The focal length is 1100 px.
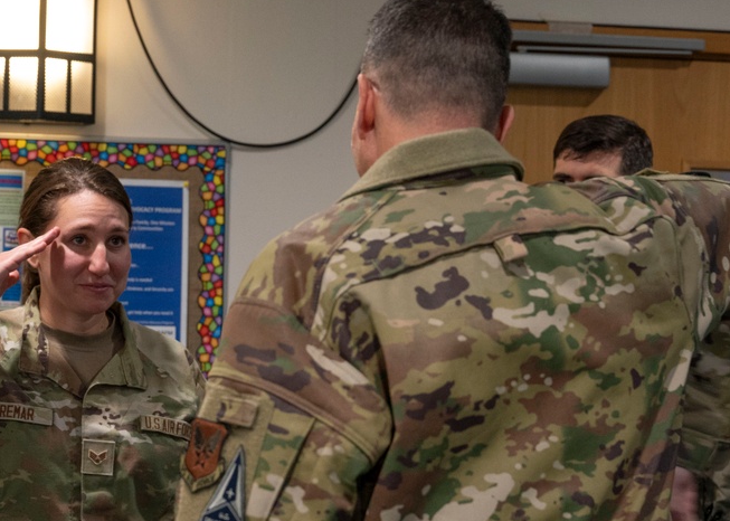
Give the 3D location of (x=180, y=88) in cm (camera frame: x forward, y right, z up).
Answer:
(304, -51, 47)

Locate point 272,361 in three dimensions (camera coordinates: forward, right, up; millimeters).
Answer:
(1113, -94, -103)

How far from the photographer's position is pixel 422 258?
1134 millimetres

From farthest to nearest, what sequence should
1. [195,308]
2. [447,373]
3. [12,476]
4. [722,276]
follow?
[195,308] → [12,476] → [722,276] → [447,373]

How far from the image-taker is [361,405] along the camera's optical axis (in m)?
1.08

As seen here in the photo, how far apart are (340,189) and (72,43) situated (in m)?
0.83

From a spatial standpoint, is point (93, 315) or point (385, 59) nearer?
point (385, 59)

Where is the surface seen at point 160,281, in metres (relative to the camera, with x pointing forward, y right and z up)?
(2.99, -0.56, -0.06)

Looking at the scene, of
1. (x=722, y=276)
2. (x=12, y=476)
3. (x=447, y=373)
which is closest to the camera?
(x=447, y=373)

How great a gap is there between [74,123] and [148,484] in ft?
4.27

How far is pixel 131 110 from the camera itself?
3.01 metres

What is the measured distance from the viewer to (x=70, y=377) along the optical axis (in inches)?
78.3

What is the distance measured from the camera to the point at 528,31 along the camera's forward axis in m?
3.20

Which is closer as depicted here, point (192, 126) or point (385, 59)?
point (385, 59)

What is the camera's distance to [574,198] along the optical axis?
48.6 inches

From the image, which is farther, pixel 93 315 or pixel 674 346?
pixel 93 315

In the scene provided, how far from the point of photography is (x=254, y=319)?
3.72 ft

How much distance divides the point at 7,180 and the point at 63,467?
1219mm

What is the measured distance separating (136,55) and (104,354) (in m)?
1.22

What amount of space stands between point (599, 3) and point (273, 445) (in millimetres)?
2485

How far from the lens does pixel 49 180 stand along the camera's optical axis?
2111 mm

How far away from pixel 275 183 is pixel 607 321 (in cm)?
199

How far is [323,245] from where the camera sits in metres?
1.16
